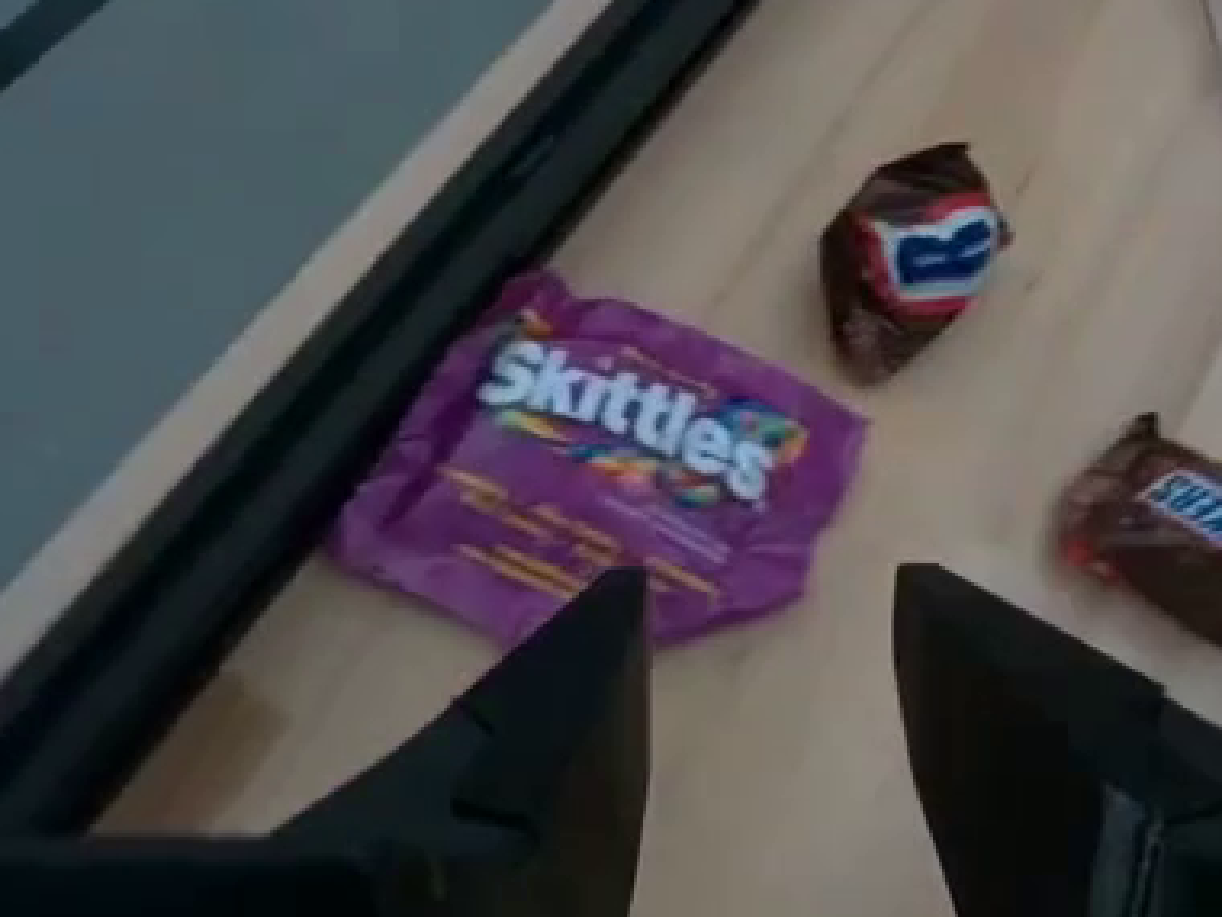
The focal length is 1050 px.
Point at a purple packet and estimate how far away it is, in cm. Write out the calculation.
Location: (602, 458)
Endpoints: (419, 401), (801, 579)
Apparent size = sqrt((801 - 419)**2 + (579 - 401)**2) = 421 px
Physical size ~ 7.9 cm
Distance from the camera = focal length * physical size / apparent size = 1050 * 7.9 / 421 = 19.7 cm
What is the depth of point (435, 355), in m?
0.196
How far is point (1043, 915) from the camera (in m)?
0.072
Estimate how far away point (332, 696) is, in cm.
18.1
